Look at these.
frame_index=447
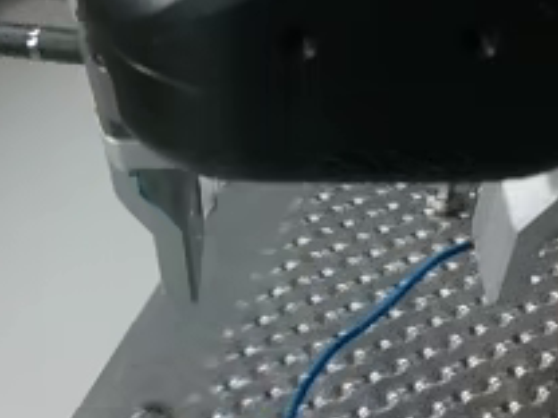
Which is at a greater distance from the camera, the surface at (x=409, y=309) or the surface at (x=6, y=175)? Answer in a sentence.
The surface at (x=6, y=175) is deeper.
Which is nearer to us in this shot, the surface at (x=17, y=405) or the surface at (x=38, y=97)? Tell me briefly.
Looks like the surface at (x=17, y=405).
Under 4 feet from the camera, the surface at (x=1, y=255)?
no
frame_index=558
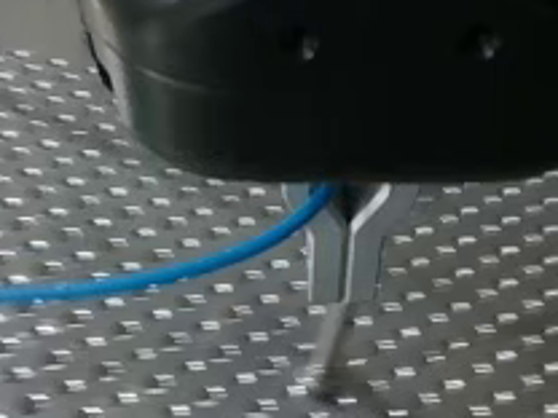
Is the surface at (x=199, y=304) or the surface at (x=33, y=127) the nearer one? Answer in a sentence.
The closer one is the surface at (x=199, y=304).
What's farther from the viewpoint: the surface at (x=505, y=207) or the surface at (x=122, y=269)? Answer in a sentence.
The surface at (x=505, y=207) is further.
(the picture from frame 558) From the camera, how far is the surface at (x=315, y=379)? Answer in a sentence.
I'd estimate 1.0 feet.
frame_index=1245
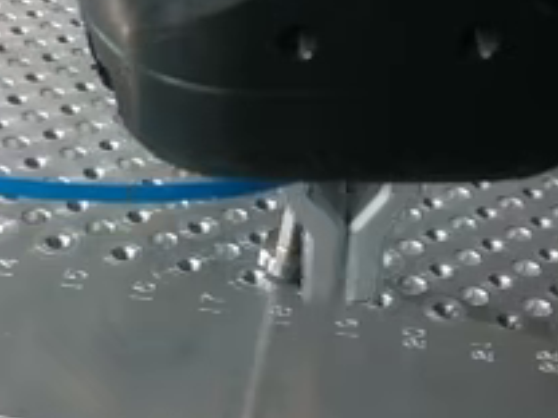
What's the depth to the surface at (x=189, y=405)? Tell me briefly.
0.7 feet or so.
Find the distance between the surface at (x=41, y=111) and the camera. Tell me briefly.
Estimated at 1.0 feet.
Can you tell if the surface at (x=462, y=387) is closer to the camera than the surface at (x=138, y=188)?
yes
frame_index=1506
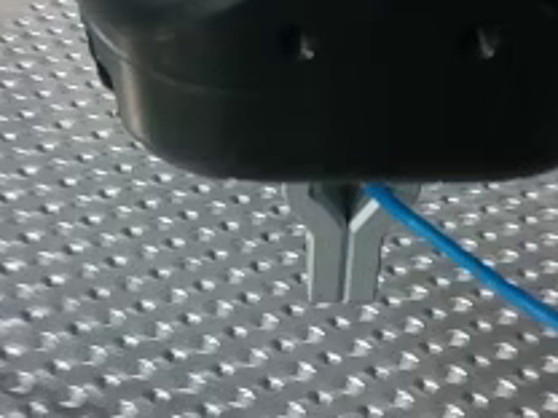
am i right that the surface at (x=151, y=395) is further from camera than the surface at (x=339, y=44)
yes
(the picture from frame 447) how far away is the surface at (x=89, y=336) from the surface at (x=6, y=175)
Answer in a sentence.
It's about 1.7 feet.
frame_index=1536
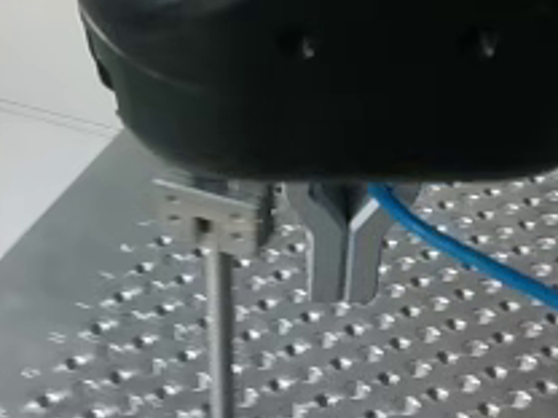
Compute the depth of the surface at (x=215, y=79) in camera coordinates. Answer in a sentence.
Its depth is about 0.3 feet.
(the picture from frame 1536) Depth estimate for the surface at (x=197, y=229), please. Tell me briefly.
Somewhere near 0.8 feet.
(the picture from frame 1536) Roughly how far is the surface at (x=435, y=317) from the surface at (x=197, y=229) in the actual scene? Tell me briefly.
0.5 feet or so.
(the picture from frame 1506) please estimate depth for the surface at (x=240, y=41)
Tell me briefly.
About 0.3 feet.
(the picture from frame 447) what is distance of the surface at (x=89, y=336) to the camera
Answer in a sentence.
The surface at (x=89, y=336) sits about 4.5 feet away.
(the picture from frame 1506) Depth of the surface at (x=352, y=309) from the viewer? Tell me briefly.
Roughly 1.2 feet.
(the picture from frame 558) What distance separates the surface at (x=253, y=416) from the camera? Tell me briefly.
Around 1.0 feet.
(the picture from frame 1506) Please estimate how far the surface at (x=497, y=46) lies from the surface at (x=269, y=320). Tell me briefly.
Straight line: 0.9 feet.
